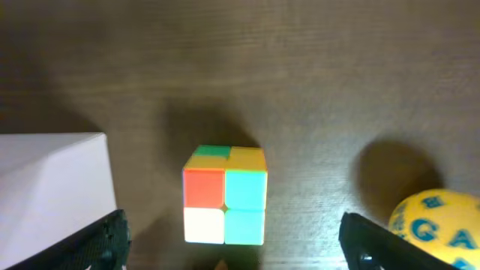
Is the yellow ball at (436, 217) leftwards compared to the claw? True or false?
false

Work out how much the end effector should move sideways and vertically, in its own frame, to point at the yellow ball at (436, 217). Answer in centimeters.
Shift 12.2 centimeters right and 3.7 centimeters down.

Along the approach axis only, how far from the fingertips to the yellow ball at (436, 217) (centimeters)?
Roughly 4.3 centimeters ahead of the tips.

